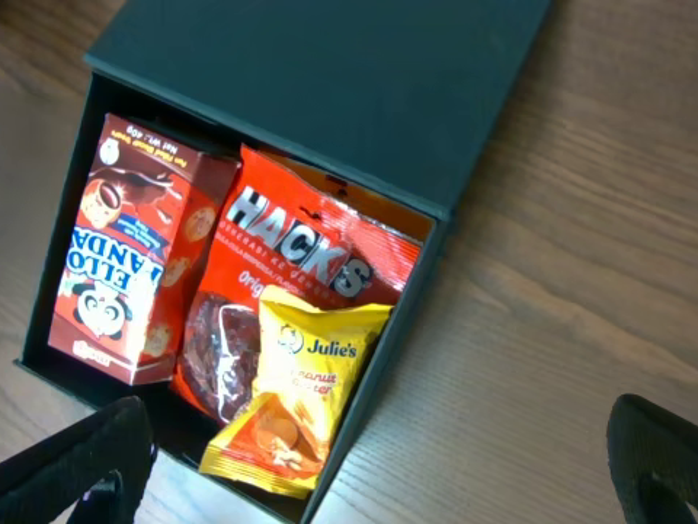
Q1. I'd like the distance from the camera to point [69, 473].
A1. About 7.3 centimetres.

Q2. I'd like the distance from the camera to point [352, 236].
A2. About 24.3 centimetres.

Q3. I'd like the distance from the camera to point [172, 350].
A3. About 28.5 centimetres.

Q4. I'd like the distance from the camera to point [682, 22].
A4. About 23.5 centimetres.

Q5. I'd like the distance from the camera to point [591, 131].
A5. About 25.4 centimetres.

